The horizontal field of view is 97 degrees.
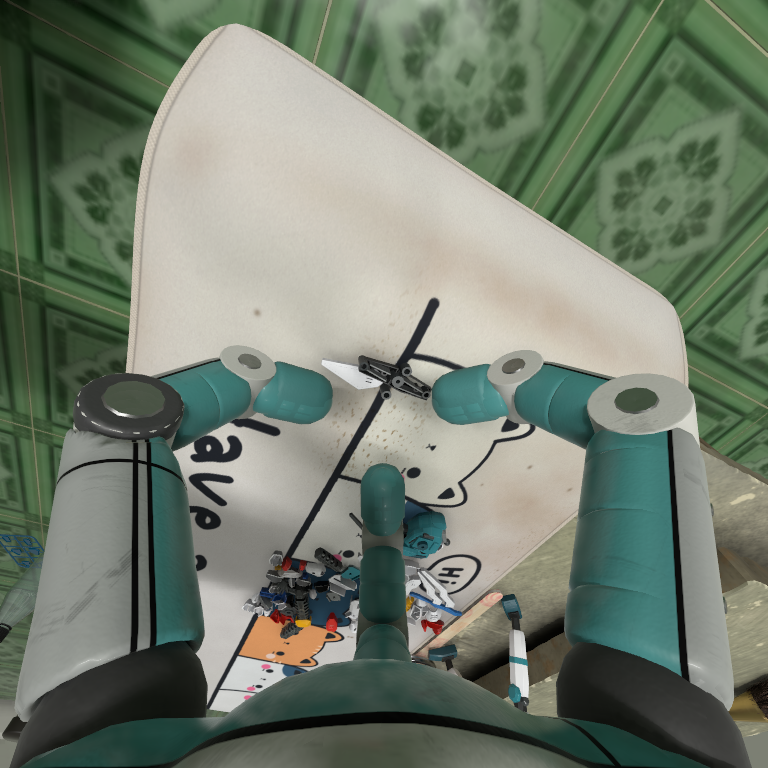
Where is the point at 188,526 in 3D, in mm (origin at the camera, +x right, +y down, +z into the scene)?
(-34, 25, 59)

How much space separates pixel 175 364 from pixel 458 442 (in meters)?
0.17

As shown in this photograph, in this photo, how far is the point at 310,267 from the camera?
152 mm

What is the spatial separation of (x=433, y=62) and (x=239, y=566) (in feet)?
1.74

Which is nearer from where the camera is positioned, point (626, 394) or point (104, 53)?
point (626, 394)

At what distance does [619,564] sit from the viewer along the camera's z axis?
0.05m

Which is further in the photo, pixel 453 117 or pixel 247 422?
pixel 453 117

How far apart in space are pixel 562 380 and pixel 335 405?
132mm

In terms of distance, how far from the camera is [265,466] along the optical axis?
0.719 ft

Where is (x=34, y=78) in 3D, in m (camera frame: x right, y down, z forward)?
(-0.376, -0.329, 0.361)

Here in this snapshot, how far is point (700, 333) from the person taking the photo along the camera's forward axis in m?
0.53

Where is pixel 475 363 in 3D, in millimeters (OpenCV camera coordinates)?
(49, -11, 179)

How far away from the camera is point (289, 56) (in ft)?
0.51

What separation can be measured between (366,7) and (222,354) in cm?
44.1

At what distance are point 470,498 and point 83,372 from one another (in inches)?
25.36

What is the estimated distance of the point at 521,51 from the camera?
0.35 metres

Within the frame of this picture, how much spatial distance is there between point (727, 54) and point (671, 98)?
0.06 meters

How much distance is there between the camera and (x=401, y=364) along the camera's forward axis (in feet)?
0.59

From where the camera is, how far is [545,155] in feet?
1.32

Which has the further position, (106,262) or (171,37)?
(106,262)

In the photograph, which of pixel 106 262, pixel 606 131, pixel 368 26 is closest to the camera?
pixel 368 26

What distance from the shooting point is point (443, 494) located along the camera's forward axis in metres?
0.23

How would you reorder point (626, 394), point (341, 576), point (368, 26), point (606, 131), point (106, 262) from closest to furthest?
1. point (626, 394)
2. point (341, 576)
3. point (368, 26)
4. point (606, 131)
5. point (106, 262)
